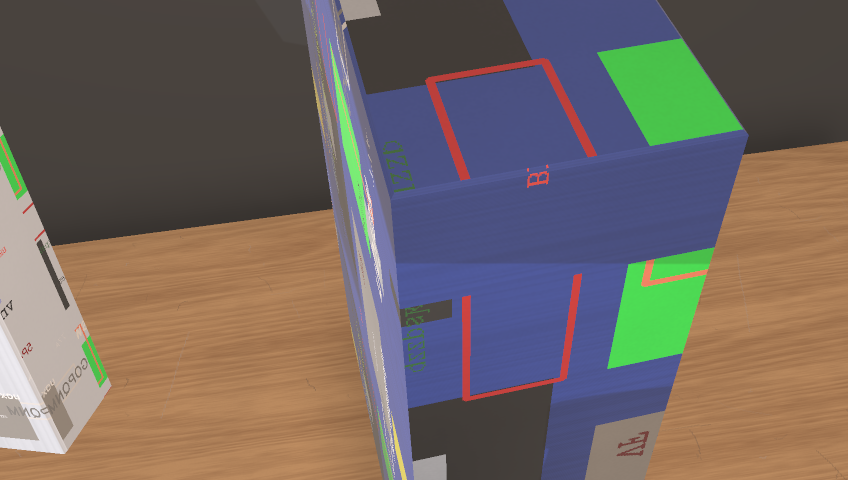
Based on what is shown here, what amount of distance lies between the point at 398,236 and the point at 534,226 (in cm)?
2.3

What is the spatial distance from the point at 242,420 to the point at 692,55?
34.3 centimetres

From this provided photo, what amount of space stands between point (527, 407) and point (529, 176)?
0.07m

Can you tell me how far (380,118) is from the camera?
15.7 centimetres

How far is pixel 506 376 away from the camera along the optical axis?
190 millimetres

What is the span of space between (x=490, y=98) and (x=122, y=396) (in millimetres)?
362

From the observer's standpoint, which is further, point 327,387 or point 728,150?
point 327,387

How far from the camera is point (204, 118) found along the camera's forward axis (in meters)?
0.50

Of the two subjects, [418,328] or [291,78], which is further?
[291,78]

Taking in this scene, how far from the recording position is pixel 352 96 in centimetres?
18.2

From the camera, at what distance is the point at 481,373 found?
0.19m

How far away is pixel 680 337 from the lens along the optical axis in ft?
0.64

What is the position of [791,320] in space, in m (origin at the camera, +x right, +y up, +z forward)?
(0.190, -0.042, 0.485)

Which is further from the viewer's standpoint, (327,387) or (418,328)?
(327,387)

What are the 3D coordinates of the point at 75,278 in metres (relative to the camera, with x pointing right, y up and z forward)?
(-0.193, -0.021, 0.519)

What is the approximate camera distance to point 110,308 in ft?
1.66

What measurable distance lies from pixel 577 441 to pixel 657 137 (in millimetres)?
91

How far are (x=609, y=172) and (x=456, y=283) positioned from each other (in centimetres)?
3.3

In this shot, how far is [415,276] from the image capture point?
0.525 feet

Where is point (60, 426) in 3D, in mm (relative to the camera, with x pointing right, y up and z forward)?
(-95, -49, 245)

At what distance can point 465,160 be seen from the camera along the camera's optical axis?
0.15 m
